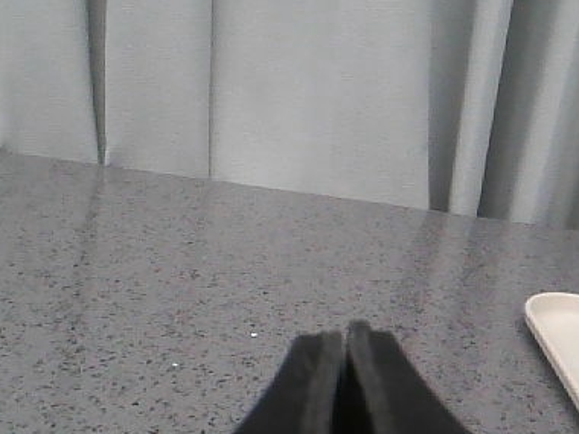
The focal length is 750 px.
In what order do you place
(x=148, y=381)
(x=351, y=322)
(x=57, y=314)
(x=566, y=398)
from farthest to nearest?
(x=351, y=322) → (x=57, y=314) → (x=566, y=398) → (x=148, y=381)

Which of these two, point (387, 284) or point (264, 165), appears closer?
point (387, 284)

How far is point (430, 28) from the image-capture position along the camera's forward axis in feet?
1.983

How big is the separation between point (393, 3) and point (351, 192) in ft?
0.526

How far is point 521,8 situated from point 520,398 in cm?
38.7

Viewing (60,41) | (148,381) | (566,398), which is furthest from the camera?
(60,41)

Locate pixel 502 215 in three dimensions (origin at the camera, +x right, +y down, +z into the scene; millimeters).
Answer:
(194, -1, 669)

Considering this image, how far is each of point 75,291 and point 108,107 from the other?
25.4cm

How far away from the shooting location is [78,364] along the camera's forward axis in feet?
1.087

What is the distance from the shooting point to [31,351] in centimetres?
33.9

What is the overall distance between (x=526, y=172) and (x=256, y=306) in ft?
1.117

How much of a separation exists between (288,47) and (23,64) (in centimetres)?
21.1

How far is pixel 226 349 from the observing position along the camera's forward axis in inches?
14.15

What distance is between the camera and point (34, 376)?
1.049ft

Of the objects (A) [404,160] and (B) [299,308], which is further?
(A) [404,160]

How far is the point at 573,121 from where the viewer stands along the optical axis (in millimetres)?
638

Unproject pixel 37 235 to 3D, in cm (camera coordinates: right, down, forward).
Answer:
(-15.4, 1.1, 47.3)

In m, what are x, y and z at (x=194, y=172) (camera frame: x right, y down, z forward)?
(-0.081, -0.038, 0.642)

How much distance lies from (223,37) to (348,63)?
0.105 meters

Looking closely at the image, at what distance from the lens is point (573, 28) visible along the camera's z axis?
1.971ft

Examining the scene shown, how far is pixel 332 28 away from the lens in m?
0.602

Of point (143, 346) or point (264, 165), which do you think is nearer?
point (143, 346)

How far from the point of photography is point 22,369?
32.4cm
